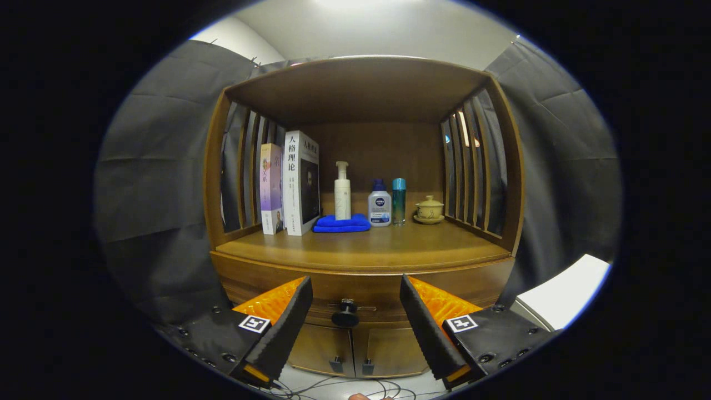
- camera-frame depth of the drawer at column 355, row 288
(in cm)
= 22.7
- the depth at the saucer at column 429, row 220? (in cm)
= 46.0
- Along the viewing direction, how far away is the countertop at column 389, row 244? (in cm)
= 32.6
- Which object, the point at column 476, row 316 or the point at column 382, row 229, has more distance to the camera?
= point at column 382, row 229
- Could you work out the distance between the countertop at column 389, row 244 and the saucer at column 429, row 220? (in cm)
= 19.1
